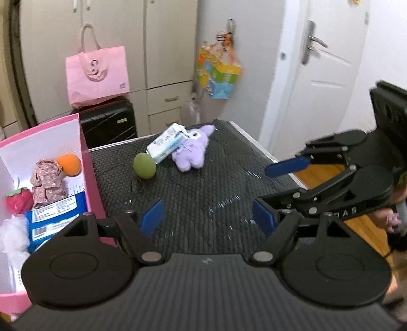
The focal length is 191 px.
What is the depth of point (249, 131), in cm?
96.2
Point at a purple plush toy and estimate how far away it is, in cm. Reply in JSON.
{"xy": [192, 152], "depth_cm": 34.6}
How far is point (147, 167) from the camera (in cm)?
31.5
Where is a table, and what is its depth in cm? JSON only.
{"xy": [204, 194], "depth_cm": 31.6}
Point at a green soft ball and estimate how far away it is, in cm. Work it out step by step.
Position in the image: (144, 165)
Edge pixels: (134, 157), (153, 176)
Apparent span = √((153 − 134)² + (176 − 157)²) = 27 px
Real span ≈ 4.7 cm
Depth = focal length × real span / apparent span = 191 × 4.7 / 27 = 33.2 cm
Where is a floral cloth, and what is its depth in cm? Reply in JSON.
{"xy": [47, 182], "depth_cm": 22.1}
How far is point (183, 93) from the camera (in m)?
1.294
